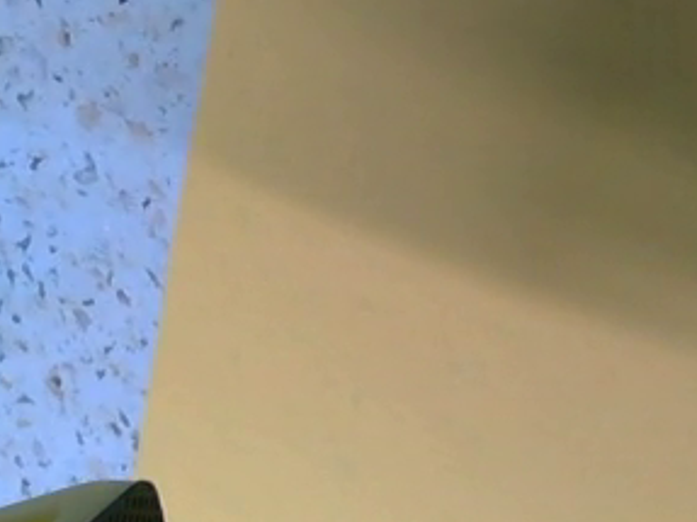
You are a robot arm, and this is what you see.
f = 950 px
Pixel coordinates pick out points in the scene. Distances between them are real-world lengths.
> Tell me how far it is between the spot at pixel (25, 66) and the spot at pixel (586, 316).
8.9 centimetres
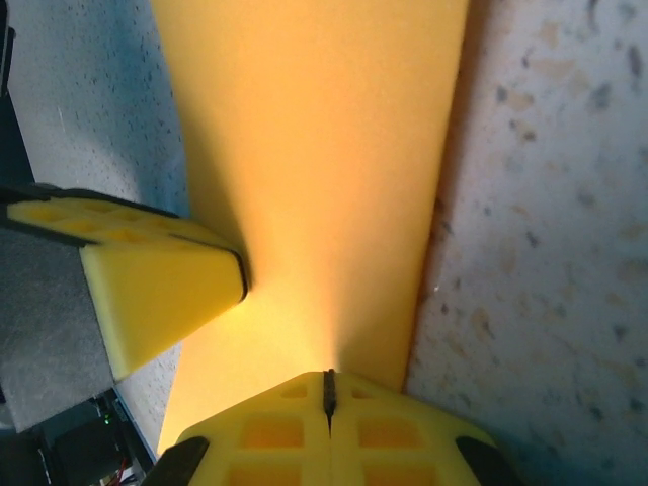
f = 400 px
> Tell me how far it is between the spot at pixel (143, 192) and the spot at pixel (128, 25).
6.7 centimetres
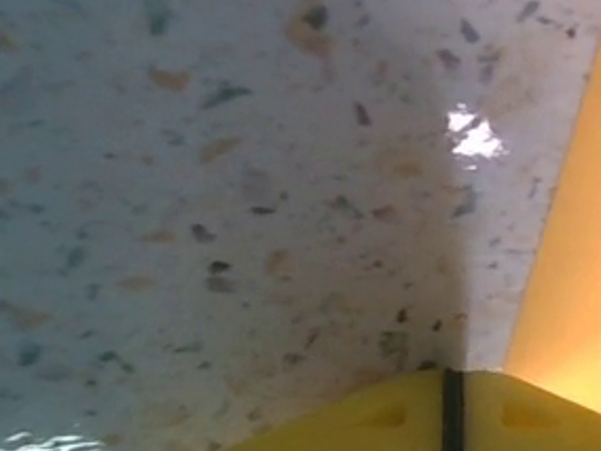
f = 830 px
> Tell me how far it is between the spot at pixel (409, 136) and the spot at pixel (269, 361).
2.7 centimetres
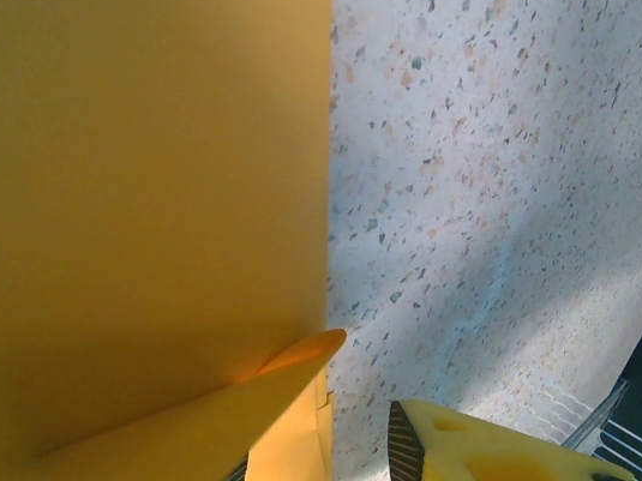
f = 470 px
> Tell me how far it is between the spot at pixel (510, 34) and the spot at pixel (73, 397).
10.9 centimetres
